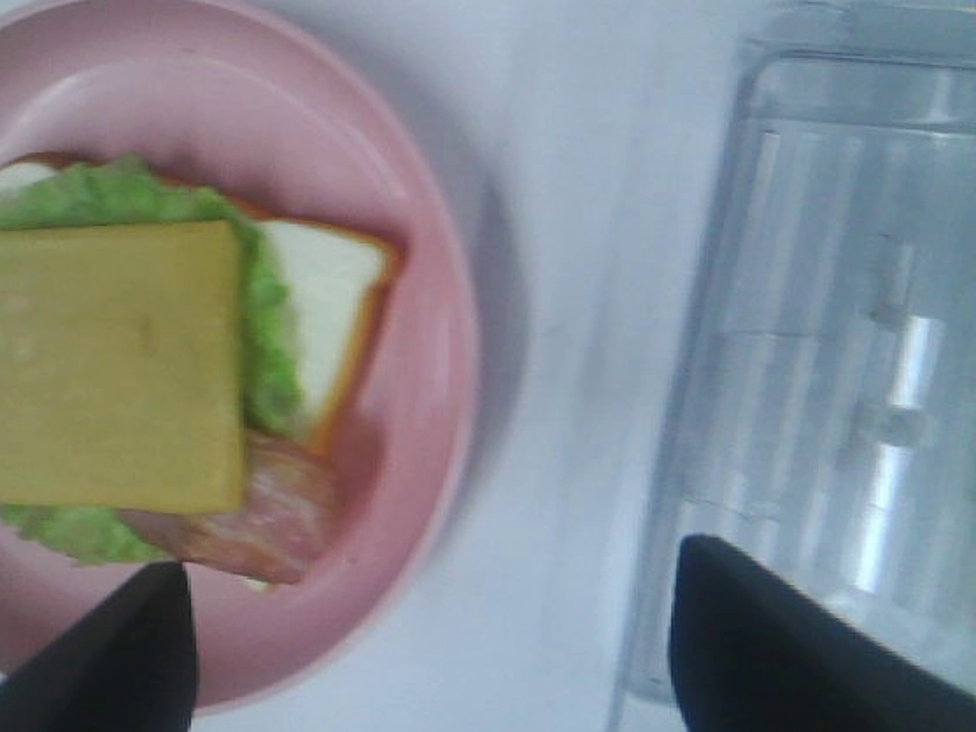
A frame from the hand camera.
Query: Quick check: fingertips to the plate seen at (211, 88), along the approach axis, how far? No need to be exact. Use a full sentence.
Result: The approach depth from the fingertips to the plate seen at (211, 88) is about 164 millimetres.
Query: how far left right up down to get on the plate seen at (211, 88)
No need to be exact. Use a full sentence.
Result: In the plane perpendicular to the gripper's axis, the tool must move to align with the plate seen at (211, 88) by 55 millimetres to the left and 62 millimetres up.
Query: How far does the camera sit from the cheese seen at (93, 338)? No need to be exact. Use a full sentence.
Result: Looking through the camera, the cheese seen at (93, 338) is about 244 millimetres away.
